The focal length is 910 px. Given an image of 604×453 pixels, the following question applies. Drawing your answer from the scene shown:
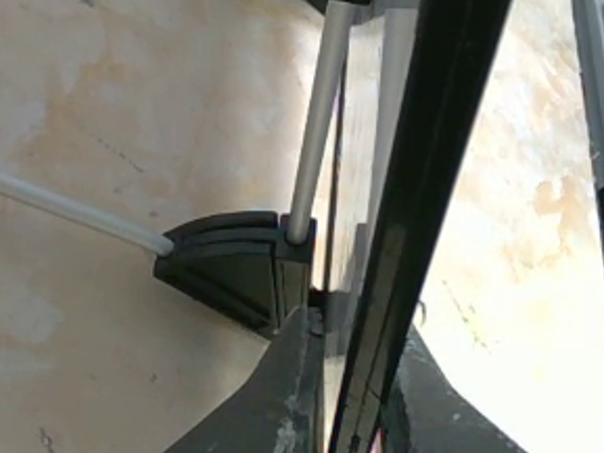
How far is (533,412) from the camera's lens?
12.94 inches

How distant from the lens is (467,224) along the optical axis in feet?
1.177

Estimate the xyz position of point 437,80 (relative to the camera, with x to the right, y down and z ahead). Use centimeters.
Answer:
(1.1, -1.2, 7.1)

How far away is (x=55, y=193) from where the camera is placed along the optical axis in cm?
22.8

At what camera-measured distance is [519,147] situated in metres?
0.419

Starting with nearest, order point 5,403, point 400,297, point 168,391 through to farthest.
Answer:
point 400,297, point 5,403, point 168,391

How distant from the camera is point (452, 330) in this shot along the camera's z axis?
319 millimetres

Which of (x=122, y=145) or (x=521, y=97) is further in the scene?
(x=521, y=97)

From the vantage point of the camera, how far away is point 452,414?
0.102 metres

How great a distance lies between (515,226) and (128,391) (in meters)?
0.213

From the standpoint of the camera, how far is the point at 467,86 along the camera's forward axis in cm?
7.1

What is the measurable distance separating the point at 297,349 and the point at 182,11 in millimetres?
197

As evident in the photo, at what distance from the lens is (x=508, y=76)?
1.467 ft

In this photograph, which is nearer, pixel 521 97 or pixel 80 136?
pixel 80 136

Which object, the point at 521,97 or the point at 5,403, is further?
the point at 521,97

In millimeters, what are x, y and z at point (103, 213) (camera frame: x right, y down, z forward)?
(-50, -3, 234)

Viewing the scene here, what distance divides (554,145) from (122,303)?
0.929 ft

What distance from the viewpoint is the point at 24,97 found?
23.9 centimetres

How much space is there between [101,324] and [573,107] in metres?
0.341

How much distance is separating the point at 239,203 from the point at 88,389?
0.083 m

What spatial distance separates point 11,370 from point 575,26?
0.472 m

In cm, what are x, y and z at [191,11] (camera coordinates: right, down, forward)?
(-3.6, -7.2, 30.2)

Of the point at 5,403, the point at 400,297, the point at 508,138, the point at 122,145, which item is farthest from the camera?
the point at 508,138
